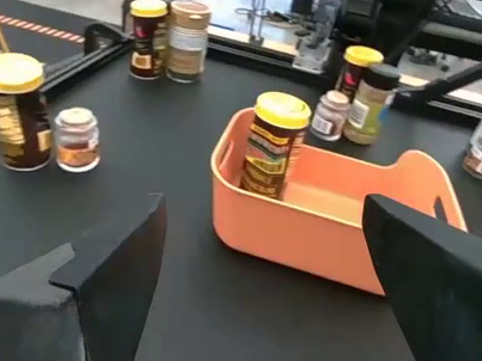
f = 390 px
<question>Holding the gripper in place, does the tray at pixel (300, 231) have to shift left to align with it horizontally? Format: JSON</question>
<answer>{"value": true}</answer>
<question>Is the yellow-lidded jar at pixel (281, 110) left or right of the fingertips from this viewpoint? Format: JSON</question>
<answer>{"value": "right"}</answer>
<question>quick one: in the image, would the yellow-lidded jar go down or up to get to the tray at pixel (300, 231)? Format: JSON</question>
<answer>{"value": "down"}</answer>
